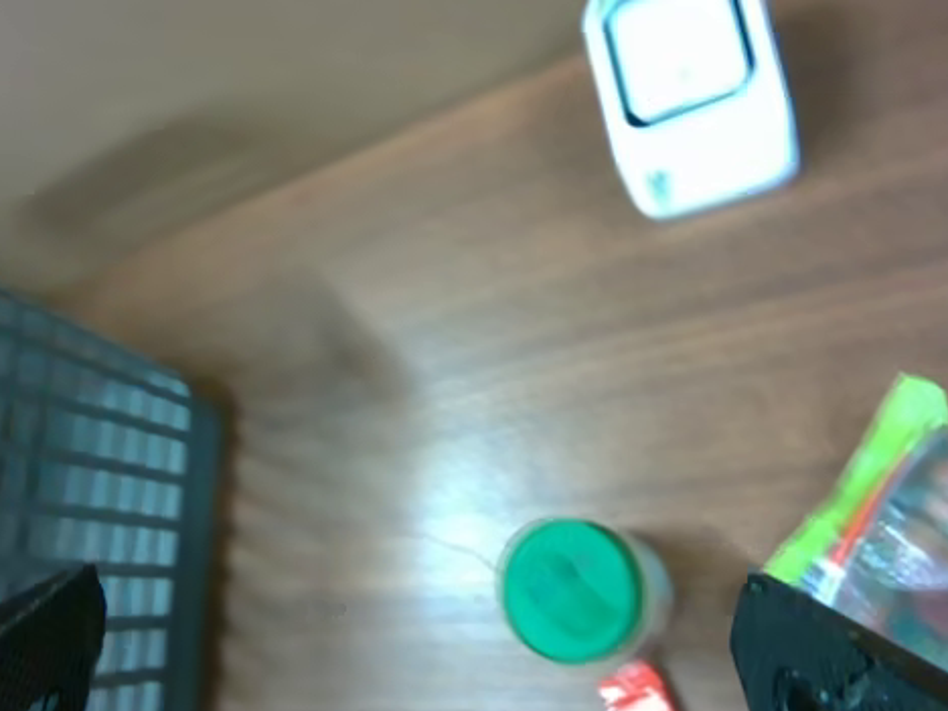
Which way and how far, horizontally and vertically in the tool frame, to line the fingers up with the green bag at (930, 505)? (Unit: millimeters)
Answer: Right 223 millimeters, down 104 millimeters.
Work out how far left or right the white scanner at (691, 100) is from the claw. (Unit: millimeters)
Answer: Right 151 millimeters.
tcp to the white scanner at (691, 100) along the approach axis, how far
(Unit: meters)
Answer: Approx. 0.323 meters.
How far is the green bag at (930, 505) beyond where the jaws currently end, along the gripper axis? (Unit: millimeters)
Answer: Approx. 162 millimeters.
